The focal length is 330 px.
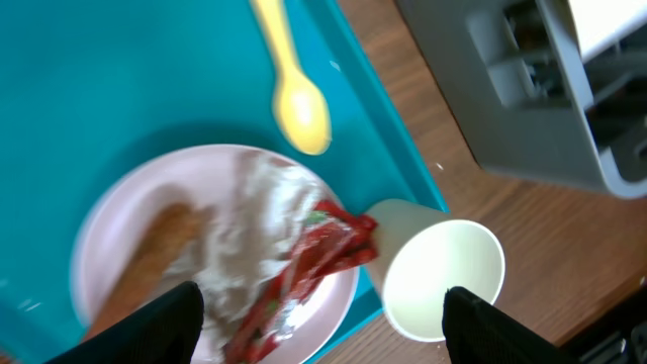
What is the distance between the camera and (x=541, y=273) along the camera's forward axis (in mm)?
314

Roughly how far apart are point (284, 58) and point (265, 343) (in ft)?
0.603

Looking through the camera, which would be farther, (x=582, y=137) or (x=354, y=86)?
(x=354, y=86)

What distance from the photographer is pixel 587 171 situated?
0.181m

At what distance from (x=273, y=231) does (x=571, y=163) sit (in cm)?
18.2

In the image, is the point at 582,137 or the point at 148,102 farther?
the point at 148,102

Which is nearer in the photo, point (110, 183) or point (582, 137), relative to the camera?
point (582, 137)

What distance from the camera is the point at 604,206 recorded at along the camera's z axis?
12.23 inches

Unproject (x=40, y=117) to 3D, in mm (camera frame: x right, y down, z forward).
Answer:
(-174, -40, 199)

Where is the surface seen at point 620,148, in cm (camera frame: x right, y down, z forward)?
(19.0, -2.2, 20.9)

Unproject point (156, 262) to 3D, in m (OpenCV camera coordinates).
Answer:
(-0.105, 0.050, 0.204)

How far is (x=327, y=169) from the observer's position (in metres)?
0.244

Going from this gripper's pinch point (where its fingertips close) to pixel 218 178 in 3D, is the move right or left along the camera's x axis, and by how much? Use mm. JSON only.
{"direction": "left", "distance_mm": 69}

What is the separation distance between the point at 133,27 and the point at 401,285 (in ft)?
0.727

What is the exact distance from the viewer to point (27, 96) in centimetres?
19.5

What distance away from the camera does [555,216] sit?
30.2 cm

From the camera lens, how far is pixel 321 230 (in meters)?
0.213

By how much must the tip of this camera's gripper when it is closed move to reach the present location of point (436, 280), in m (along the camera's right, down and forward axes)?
(0.067, 0.024, 0.100)

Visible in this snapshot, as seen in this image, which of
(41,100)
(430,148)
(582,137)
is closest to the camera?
(582,137)

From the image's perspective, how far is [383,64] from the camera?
0.781 feet

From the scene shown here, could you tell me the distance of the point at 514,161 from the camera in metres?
0.230

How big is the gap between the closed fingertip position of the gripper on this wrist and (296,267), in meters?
0.114

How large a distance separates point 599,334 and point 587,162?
10.71 inches

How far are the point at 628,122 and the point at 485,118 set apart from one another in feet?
0.317

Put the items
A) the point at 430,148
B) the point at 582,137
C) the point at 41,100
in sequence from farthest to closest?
the point at 430,148 → the point at 41,100 → the point at 582,137

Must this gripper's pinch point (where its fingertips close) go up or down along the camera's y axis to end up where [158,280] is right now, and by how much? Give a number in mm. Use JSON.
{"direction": "down", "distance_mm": 29}

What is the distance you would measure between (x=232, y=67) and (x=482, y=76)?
0.525ft
